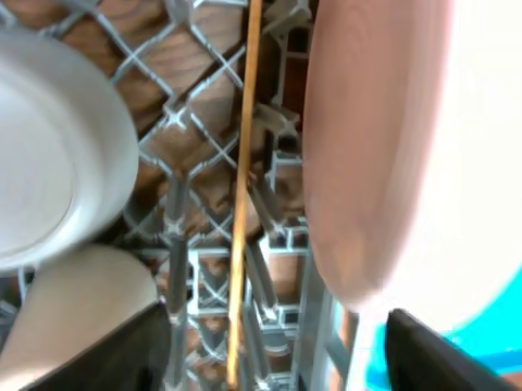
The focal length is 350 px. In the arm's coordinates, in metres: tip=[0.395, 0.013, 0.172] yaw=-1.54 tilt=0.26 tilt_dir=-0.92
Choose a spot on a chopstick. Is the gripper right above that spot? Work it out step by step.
Chopstick: at (243, 186)
Where the gripper would land: (227, 174)
Offset right in the picture: about 0.009 m
Offset up in the picture: about -0.004 m
Picture right, in the arm's axes = (cos(yaw), sin(yaw)) = (cos(-1.54), sin(-1.54)) = (0.031, -1.000)
Picture up, in the arm's axes = (-sin(yaw), cos(yaw)) = (1.000, 0.031)
Move = offset right * picture right + offset up * picture up = 0.009 * (0.031, -1.000) + (-0.004) * (1.000, 0.031) = (-0.004, -0.009) m
Goal = tip + move = (0.395, 0.013) + (-0.004, -0.009) = (0.391, 0.004) m
Distance to move = sqrt((-0.004)^2 + (-0.009)^2) = 0.010 m
Lined up (within 0.02 m)? 0.010 < 0.02, so yes
